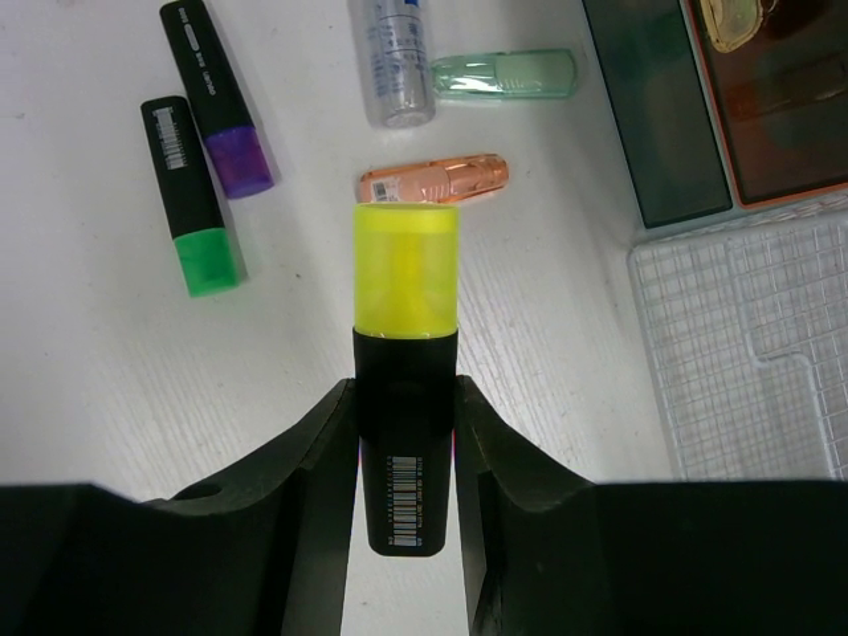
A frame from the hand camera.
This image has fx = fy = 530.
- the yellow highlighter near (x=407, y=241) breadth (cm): 2.5
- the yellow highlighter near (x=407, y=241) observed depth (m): 0.122
